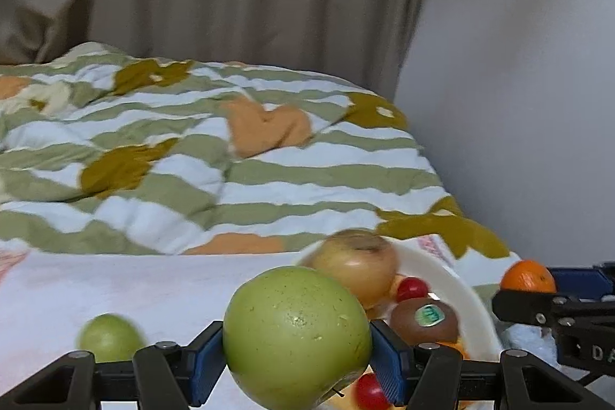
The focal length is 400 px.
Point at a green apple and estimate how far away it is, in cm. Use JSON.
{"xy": [297, 340], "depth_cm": 12.0}
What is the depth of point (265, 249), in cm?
58.9
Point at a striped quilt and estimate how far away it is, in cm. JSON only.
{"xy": [98, 149], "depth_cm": 73.8}
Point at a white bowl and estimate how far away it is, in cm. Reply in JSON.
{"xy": [478, 335], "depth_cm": 33.3}
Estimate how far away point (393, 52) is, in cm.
125.8
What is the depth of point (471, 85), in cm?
95.3
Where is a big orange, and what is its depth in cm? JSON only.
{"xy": [526, 275], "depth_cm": 19.8}
